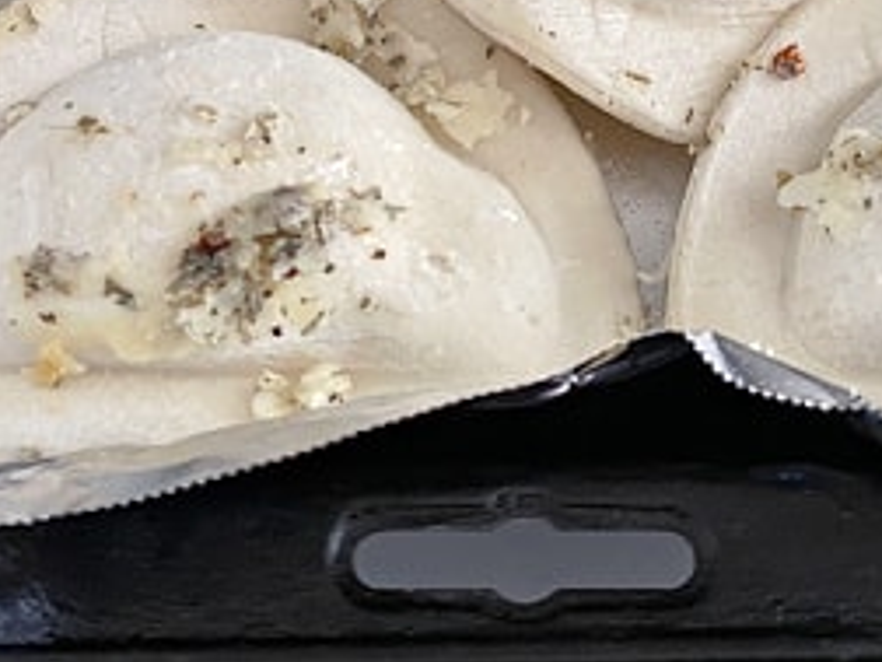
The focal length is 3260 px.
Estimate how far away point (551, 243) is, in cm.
46.9
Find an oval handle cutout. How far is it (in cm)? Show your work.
Location: (519, 562)
Endpoints: (348, 562), (698, 562)
Span in the image = 698 − 348 = 350 px
Real span ≈ 4.7 cm
Depth = focal length × real span ÷ span in the image = 3260 × 4.7 ÷ 350 = 43.8 cm
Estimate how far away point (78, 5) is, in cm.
48.8
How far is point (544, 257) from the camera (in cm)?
46.4
